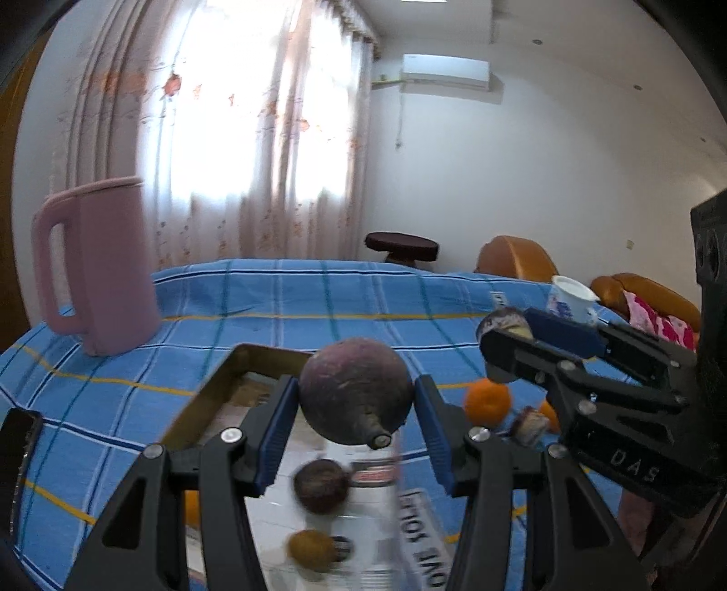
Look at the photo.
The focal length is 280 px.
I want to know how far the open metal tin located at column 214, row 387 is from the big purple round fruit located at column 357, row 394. 15.7 cm.
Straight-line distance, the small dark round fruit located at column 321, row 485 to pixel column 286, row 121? 162.6 cm.
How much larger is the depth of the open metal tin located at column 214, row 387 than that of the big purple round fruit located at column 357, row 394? 10.0 cm.
